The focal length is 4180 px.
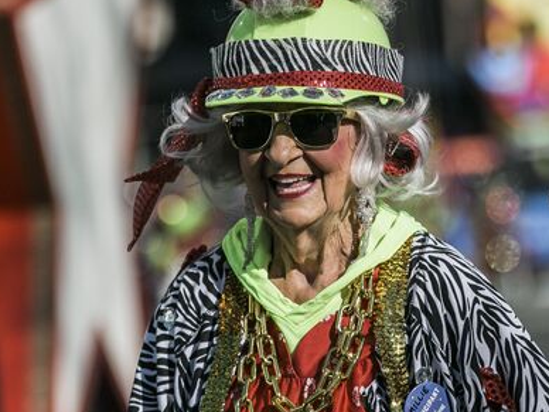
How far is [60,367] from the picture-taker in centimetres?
1896

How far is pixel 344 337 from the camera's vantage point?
6856 mm

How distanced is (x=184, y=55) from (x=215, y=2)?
26.4ft

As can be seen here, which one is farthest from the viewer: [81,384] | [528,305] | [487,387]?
[528,305]

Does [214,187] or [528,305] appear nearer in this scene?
[214,187]

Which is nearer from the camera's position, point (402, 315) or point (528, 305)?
point (402, 315)

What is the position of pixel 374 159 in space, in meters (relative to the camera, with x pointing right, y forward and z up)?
(0.17, 7.08, 0.08)

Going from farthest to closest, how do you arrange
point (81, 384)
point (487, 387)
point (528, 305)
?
1. point (528, 305)
2. point (81, 384)
3. point (487, 387)

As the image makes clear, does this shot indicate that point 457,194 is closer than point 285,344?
No

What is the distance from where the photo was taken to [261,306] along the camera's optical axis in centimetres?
708

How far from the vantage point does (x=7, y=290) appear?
19.2 meters

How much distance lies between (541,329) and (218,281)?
33.6 m

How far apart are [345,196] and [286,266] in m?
0.19

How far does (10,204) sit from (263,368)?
502 inches

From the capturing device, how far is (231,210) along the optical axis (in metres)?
7.71

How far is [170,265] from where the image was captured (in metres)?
36.0

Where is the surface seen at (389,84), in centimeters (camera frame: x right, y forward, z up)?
(20, 711, 21)

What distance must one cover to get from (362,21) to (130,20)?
53.0 feet

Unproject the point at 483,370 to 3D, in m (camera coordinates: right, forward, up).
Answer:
(0.33, 6.61, -0.26)

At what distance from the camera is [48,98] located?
19239 mm

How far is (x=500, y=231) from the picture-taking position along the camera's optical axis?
5450 centimetres

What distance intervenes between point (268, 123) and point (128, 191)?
30.4 metres

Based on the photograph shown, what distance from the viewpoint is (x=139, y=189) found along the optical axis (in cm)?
778
